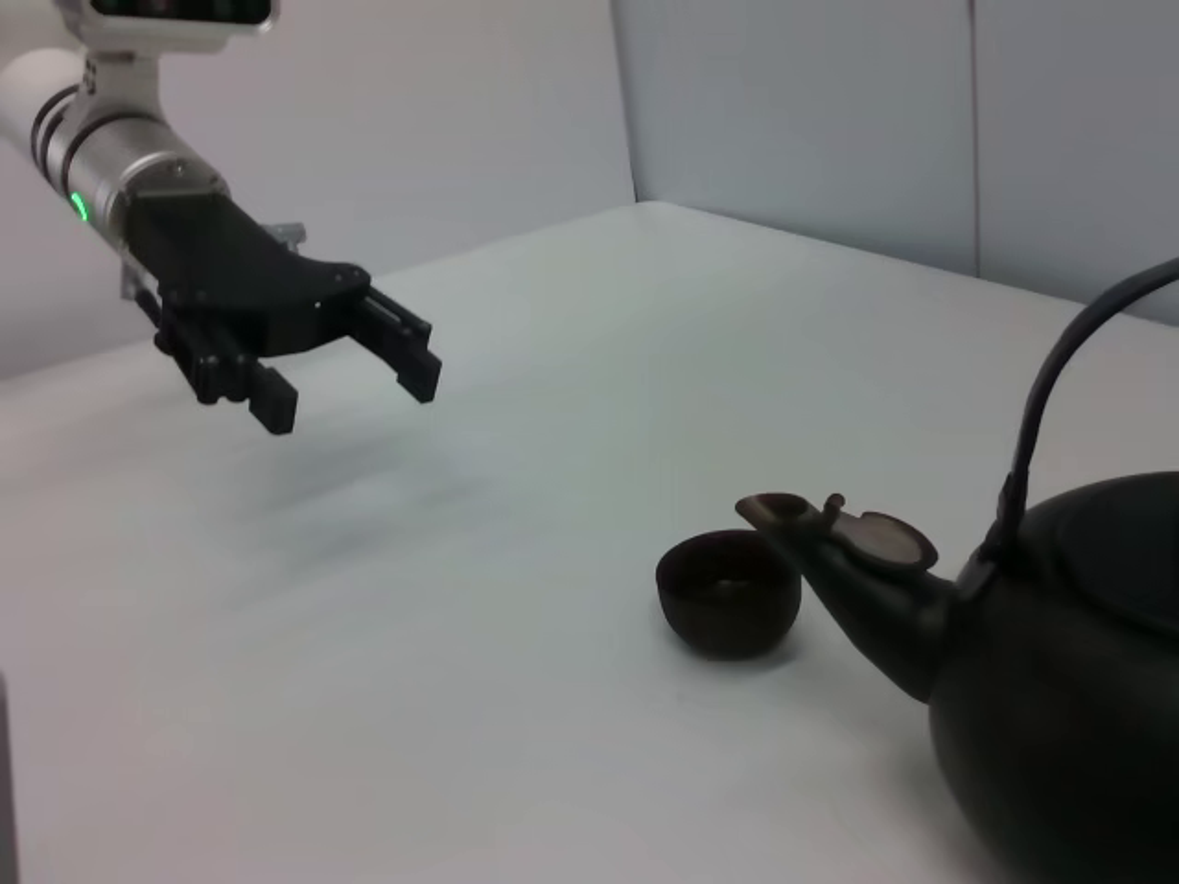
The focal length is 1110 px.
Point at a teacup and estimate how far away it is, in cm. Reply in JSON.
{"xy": [732, 590], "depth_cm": 39.9}
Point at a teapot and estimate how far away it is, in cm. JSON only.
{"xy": [1050, 673], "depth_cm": 26.3}
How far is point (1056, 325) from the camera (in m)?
0.623
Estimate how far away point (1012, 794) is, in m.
0.265
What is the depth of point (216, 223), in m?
0.487
